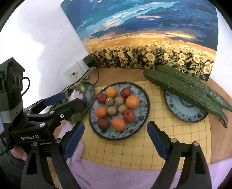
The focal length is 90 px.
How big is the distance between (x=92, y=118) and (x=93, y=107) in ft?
0.119

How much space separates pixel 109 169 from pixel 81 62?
44.1 cm

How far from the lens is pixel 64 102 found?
0.254m

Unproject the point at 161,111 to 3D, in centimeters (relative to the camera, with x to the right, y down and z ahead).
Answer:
(11.5, 3.7, 20.1)

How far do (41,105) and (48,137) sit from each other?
0.125 metres

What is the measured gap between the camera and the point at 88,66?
1.161 feet

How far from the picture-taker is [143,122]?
188 millimetres

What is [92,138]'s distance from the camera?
231 mm

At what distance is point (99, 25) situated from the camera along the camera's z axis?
224 millimetres

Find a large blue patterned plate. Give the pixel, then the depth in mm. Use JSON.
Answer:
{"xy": [143, 101], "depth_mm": 225}

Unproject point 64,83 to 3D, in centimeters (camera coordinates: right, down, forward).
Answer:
(-27.3, -7.3, 40.5)

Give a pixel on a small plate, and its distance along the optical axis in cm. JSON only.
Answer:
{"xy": [184, 111], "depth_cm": 17.1}

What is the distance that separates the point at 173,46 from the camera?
0.592ft

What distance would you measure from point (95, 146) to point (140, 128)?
0.132m

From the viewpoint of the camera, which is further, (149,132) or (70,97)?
(70,97)

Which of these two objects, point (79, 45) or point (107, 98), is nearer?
point (107, 98)

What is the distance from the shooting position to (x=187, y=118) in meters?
0.156

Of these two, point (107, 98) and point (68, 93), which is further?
point (68, 93)

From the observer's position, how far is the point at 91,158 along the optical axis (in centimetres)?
19.5
